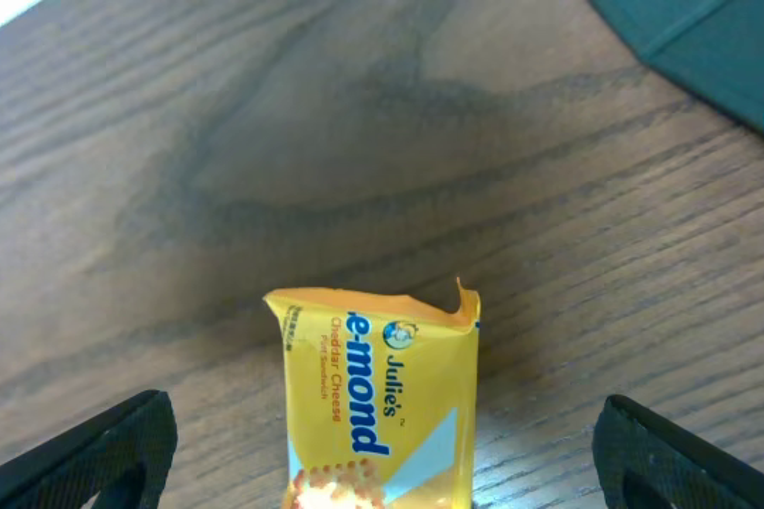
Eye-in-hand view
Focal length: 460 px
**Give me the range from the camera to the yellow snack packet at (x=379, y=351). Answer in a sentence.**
It's 4.3 in away.

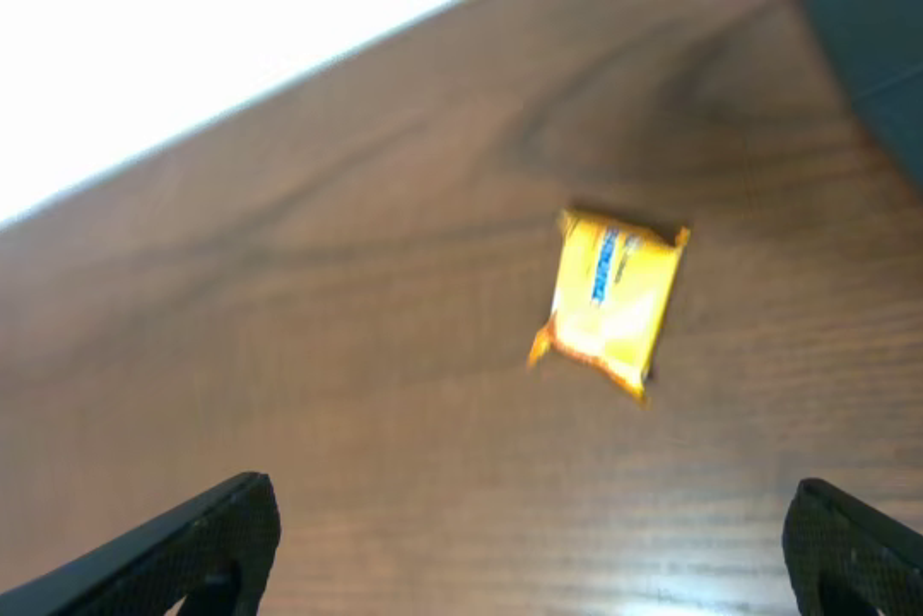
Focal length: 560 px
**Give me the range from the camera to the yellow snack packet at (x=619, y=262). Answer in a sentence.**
It's 9.2 in away.

